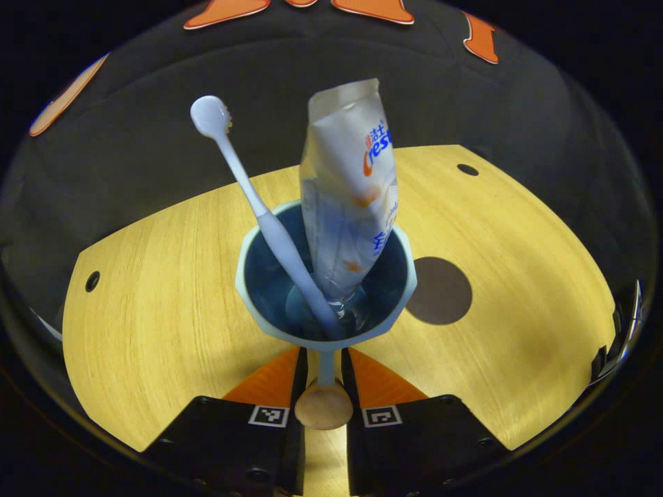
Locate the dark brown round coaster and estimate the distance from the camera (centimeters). [441, 292], 23.7 centimeters
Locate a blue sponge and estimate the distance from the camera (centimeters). Not in view.
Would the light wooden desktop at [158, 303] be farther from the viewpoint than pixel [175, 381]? Yes.
